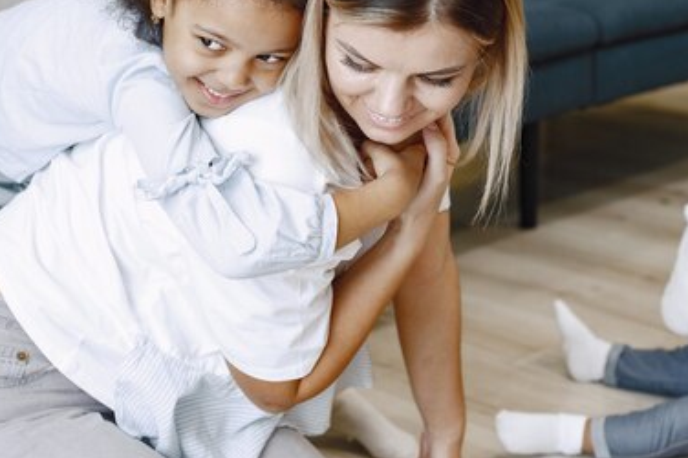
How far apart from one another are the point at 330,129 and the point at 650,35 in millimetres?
1900

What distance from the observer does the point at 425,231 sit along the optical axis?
6.01 feet

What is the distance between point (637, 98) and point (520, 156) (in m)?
1.35

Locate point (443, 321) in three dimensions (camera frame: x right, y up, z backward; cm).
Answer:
(13, -12, -200)

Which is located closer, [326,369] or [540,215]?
[326,369]

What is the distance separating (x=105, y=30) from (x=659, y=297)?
1.45m

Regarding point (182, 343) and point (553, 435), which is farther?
point (553, 435)

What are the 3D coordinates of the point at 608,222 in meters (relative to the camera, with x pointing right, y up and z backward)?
(0.58, 0.01, -3.37)

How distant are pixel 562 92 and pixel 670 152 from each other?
2.72 feet

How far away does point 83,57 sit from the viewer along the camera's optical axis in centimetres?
177

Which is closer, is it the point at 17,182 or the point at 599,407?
the point at 17,182

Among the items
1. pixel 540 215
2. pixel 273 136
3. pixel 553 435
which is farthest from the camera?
pixel 540 215

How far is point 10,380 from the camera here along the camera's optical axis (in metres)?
1.75

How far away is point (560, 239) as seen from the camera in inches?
128

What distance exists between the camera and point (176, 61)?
169 cm

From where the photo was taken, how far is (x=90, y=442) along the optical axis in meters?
1.72

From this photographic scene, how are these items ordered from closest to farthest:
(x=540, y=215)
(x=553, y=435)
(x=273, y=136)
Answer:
(x=273, y=136) → (x=553, y=435) → (x=540, y=215)

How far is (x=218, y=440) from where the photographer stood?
5.97 feet

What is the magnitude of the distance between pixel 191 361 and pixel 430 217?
332 mm

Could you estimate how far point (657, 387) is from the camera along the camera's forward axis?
7.98 ft

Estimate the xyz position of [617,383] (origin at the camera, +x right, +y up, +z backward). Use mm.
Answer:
(444, -251, -2495)

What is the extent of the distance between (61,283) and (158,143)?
8.4 inches

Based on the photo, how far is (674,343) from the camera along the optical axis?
2.66 m
